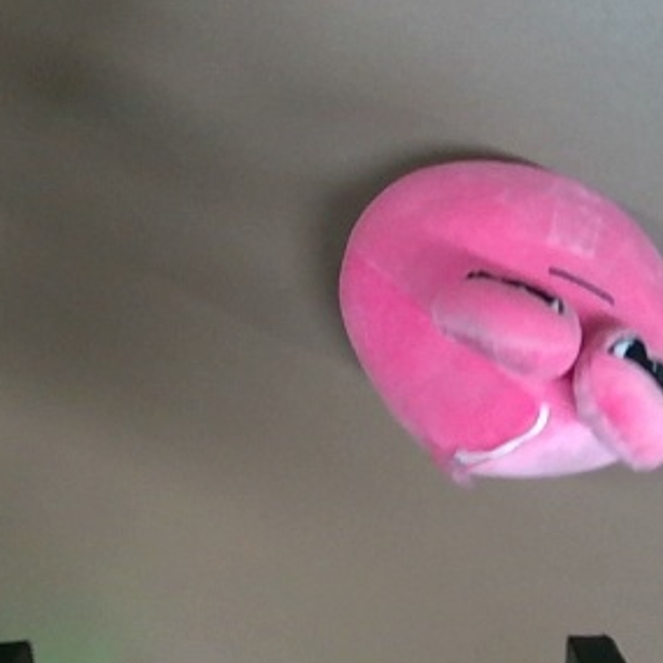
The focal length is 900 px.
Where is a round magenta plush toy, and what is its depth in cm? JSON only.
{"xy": [519, 324], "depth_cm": 34.6}
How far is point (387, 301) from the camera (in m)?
0.44
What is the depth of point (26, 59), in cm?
52.6
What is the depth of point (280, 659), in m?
0.65
